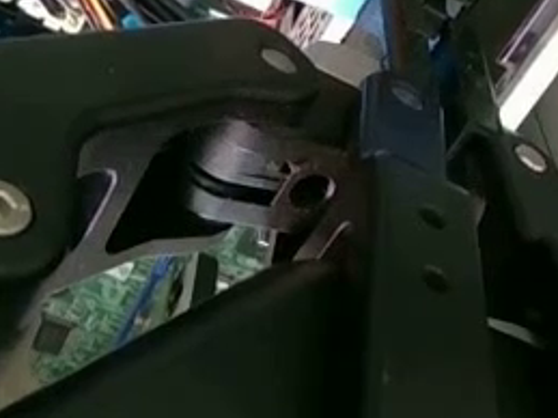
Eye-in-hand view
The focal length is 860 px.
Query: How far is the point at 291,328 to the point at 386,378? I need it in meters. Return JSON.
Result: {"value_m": 0.014}
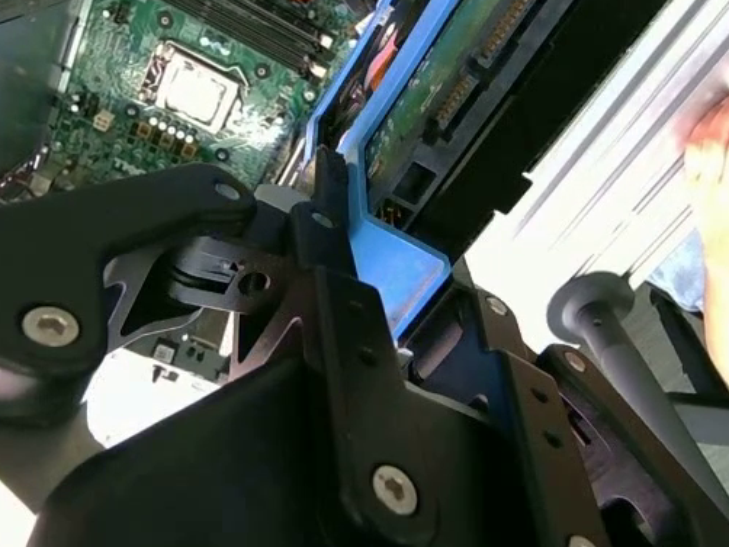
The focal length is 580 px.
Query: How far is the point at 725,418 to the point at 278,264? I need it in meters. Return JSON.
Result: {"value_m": 0.890}
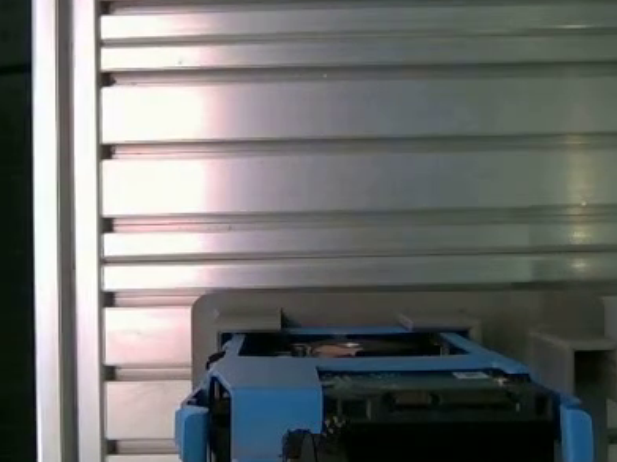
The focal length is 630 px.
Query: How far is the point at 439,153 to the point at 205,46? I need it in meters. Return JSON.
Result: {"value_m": 0.139}
